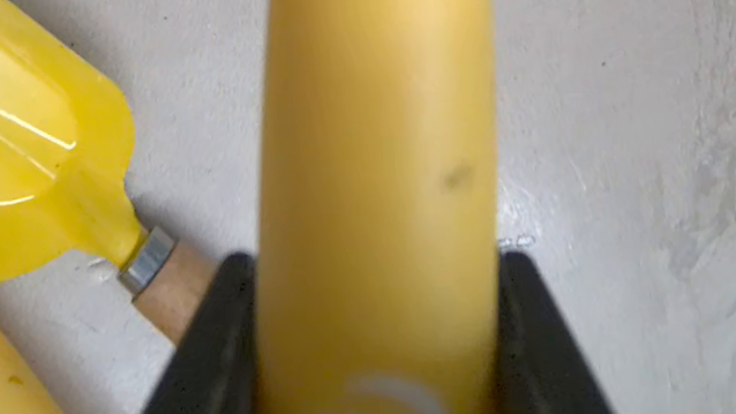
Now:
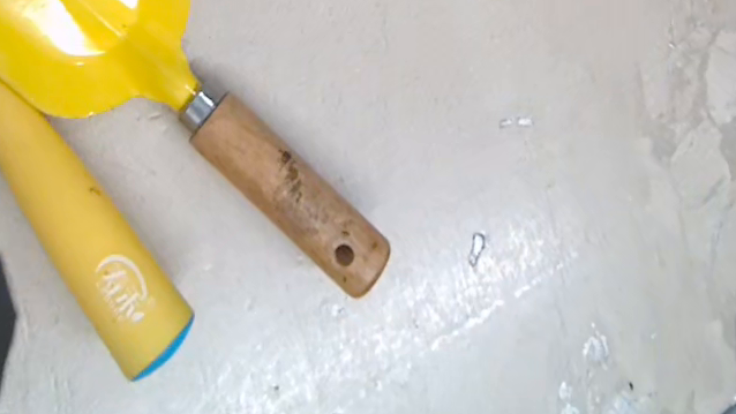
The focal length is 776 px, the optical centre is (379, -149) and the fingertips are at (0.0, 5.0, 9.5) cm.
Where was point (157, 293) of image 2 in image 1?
out of view
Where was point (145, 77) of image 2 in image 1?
[81, 228]
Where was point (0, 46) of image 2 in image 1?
out of view
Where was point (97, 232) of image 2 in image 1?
out of view
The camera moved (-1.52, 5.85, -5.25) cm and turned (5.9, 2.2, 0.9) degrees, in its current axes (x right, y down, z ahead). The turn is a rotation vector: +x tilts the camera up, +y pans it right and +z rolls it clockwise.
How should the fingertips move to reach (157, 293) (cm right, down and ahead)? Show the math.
In image 1: out of view, so can't triangulate
Depth ≈ 24.3 cm
Right of the camera ≈ -7.0 cm
Down from the camera ≈ 13.0 cm
From the fingertips = (right, down, depth) − fingertips = (-7.0, 13.0, 24.3) − (0.0, 5.0, 9.5) = (-7.0, 8.0, 14.8) cm
Would closing now pinch that exact spot? no
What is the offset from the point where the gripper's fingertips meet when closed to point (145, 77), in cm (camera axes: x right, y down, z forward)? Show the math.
In image 1: (81, 228)
Lens distortion: small
Without the rotation = (81, 228) rotated by (-5.9, -2.2, -0.9) degrees = (34, 345)
Parallax in y = 345 − 77 = 268 px
Pixels from centre = 345 − (-149) = 494 px
Depth = (focal length × move down − pixels from centre × move ahead) ÷ parallax = (776 × 5.85 − 494 × (-5.25)) ÷ 268 = (4539.6 − (-2593.5)) ÷ 268 = 7133.1 ÷ 268 = 26.6 cm
Right of the camera ≈ -8.0 cm
Down from the camera ≈ 7.3 cm
From the fingertips = (right, down, depth) − fingertips = (-8.0, 7.3, 26.6) − (0.0, 5.0, 9.5) = (-8.0, 2.3, 17.1) cm
Would closing now pinch that exact spot? no
